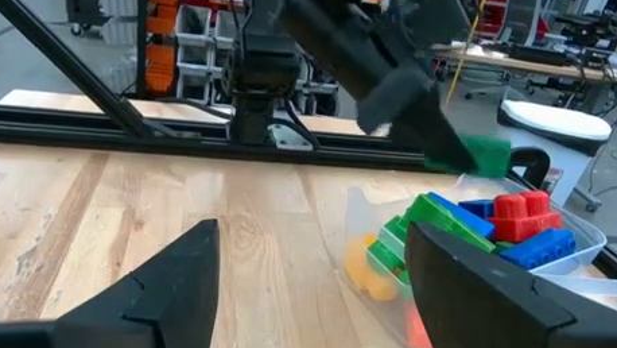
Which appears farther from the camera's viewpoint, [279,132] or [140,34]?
[140,34]

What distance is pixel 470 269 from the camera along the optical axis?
0.081m

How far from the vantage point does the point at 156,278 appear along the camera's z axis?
0.072 metres

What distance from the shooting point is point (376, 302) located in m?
0.376

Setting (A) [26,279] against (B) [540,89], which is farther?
(B) [540,89]

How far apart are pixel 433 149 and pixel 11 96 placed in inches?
23.37

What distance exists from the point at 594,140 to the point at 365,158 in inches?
66.59

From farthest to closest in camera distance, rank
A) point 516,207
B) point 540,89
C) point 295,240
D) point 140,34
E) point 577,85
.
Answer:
point 540,89, point 577,85, point 140,34, point 295,240, point 516,207

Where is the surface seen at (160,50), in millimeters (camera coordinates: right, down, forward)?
(-759, -633, 2176)

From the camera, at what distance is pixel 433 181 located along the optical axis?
60.8 cm

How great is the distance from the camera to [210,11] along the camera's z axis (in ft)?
6.551

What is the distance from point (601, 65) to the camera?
7.605ft

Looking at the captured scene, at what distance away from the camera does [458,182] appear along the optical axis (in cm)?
62.3

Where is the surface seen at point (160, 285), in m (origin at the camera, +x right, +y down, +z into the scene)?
(-0.024, 0.018, 0.070)

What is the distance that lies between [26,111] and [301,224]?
382 millimetres

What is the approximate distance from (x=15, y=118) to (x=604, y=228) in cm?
280.0

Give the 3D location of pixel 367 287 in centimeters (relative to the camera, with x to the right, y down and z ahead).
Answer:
(4.9, 9.8, 38.2)

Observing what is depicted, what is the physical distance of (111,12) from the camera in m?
2.203

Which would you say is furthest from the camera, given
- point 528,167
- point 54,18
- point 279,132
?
point 54,18

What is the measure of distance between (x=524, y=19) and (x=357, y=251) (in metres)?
3.925

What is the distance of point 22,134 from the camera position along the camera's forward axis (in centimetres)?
48.9

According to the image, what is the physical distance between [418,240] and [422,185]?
508 mm
